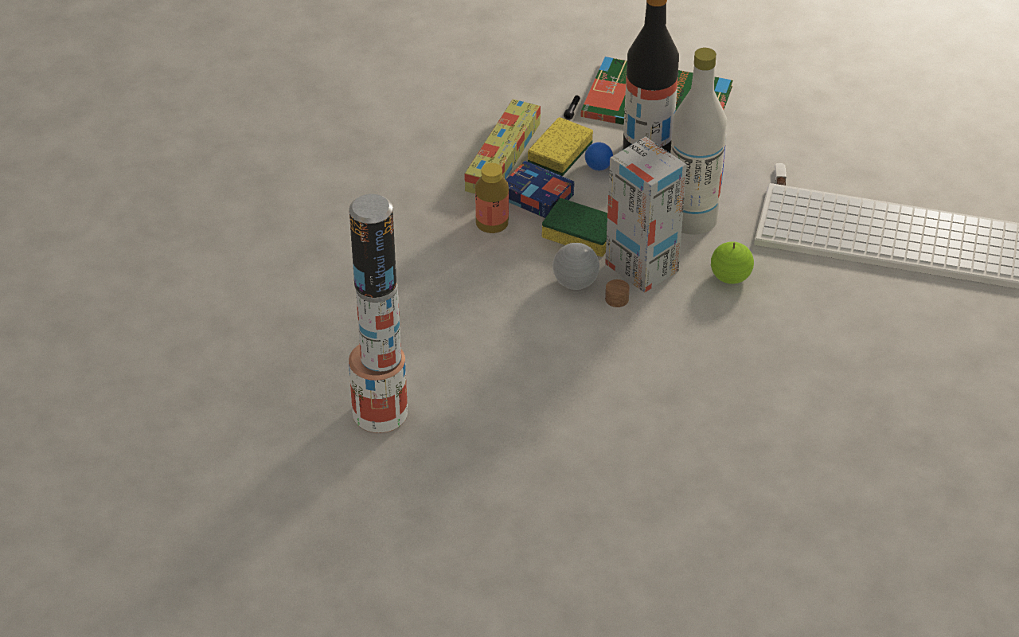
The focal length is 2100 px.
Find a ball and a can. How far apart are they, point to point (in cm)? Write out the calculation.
Ball: at (575, 266), depth ~ 295.0 cm
Can: at (372, 245), depth ~ 256.4 cm
Difference across the image ~ 26.0 cm
Depth difference = 295.0 - 256.4 = 38.6 cm
Total distance = sqrt(difference across the image**2 + depth difference**2) = sqrt(26.0**2 + 38.6**2) = 46.5 cm
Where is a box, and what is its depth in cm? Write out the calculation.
Position in the image: (645, 213)
Edges: (638, 288), (650, 139)
Size in the image = sqrt((650 - 638)**2 + (288 - 139)**2) = 149 px
True size ~ 22.0 cm
Depth = focal length * true size / size in the image = 2100 * 22.0 / 149 = 310.1 cm
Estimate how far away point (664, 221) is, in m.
2.924
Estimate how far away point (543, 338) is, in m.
2.928
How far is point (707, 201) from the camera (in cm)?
304.1
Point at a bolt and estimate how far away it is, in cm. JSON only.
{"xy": [571, 108], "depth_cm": 327.1}
